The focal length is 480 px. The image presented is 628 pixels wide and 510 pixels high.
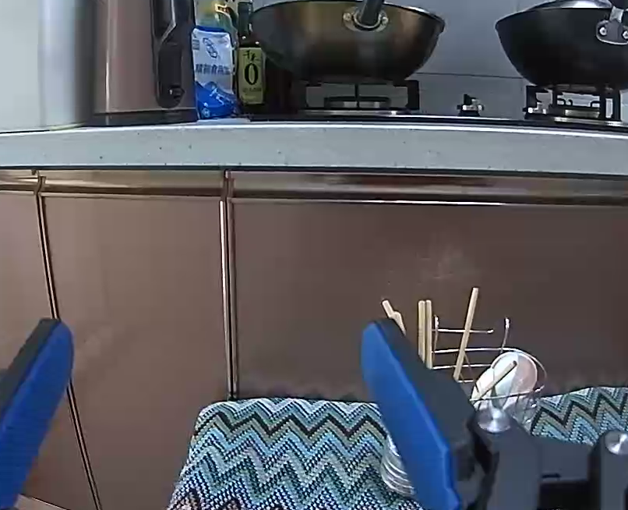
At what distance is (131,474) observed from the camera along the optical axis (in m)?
0.690

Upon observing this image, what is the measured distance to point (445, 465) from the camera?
80 millimetres

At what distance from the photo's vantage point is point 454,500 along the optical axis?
0.242 feet

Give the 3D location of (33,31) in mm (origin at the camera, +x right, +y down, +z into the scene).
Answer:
(-346, -279, 479)

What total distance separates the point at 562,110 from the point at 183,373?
75.3 centimetres

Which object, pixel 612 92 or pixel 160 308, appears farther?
pixel 612 92

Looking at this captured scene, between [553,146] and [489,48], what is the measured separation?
0.621m

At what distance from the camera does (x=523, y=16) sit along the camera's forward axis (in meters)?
0.631

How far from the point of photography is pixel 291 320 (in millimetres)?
571

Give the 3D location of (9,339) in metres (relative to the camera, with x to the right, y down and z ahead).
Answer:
(-0.461, 0.146, 0.628)

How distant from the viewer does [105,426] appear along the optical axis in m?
0.659

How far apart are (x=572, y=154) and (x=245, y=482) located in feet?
1.597

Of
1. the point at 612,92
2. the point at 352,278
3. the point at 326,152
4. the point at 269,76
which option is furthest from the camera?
the point at 269,76

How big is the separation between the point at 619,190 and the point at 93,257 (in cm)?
66.2

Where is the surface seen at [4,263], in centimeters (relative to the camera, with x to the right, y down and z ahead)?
(-44.0, 2.4, 58.6)

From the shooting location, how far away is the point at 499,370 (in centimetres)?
40.0

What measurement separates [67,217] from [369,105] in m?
0.494

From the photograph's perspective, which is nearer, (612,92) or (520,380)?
(520,380)

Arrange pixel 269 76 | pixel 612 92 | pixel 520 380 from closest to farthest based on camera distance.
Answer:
pixel 520 380 < pixel 612 92 < pixel 269 76

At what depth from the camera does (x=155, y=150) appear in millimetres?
511

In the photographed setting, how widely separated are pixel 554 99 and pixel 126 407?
870mm

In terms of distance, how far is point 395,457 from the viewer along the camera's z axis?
1.417 feet

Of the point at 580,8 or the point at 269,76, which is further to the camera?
the point at 269,76
